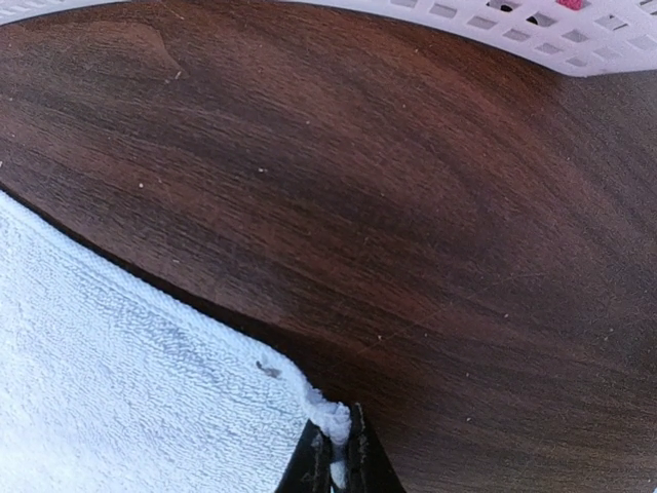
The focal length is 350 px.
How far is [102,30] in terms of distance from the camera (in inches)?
3.66

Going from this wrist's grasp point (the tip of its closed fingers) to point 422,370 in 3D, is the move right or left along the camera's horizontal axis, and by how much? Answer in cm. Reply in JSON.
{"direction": "right", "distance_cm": 2.5}

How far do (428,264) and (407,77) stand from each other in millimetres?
56

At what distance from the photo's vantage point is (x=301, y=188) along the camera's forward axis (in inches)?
3.74

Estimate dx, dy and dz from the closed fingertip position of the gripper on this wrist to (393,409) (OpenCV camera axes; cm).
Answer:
(1.7, -0.5, 0.4)

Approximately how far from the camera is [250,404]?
3.67 inches

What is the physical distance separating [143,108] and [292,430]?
110 mm

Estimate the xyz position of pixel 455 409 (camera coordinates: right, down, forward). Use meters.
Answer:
(0.038, 0.052, 0.097)

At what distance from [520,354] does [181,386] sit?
10.7cm

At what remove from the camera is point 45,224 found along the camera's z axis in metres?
0.094

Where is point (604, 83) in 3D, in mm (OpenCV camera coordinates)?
(104, -62, 95)

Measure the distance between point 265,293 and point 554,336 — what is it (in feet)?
0.308

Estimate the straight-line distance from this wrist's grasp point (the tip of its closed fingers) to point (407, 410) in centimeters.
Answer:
2.2

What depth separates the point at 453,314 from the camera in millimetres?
96

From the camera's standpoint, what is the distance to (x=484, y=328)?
0.316ft

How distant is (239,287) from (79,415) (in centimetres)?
8.2

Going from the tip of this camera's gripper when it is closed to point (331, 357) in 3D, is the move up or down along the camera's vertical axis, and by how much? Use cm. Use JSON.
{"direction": "up", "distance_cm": 2.2}

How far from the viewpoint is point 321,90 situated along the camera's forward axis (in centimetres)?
9.5

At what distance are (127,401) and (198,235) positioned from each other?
0.061 m

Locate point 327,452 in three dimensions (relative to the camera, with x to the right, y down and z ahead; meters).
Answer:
(-0.001, 0.052, 0.077)

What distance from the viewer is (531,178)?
0.096 meters

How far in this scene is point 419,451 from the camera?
3.81 inches
